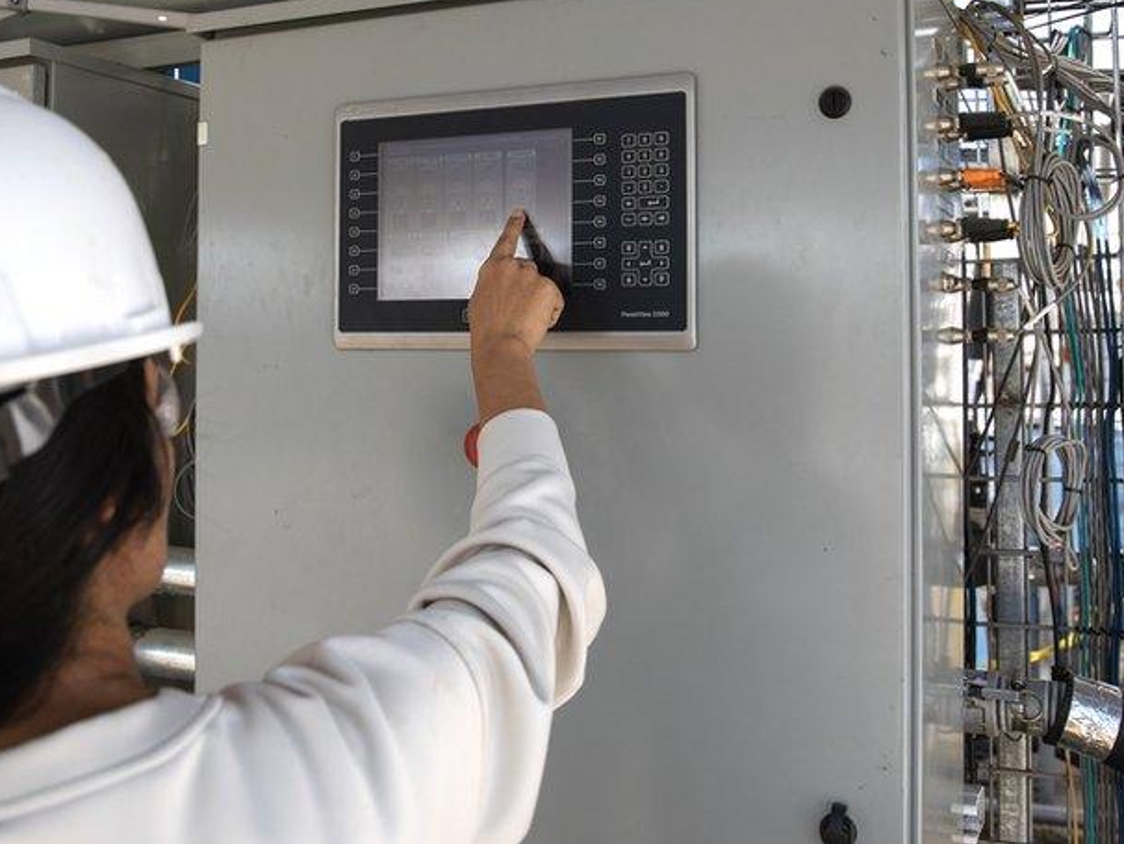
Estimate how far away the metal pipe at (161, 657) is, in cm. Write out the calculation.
Endpoints: (135, 656), (196, 656)
True span ≈ 11.2 cm
Span in the image = 196 - 135 = 61 px
Focal length ≈ 1180 px
Distance from the camera = focal length × true span / span in the image = 1180 × 11.2 / 61 = 216.7 cm
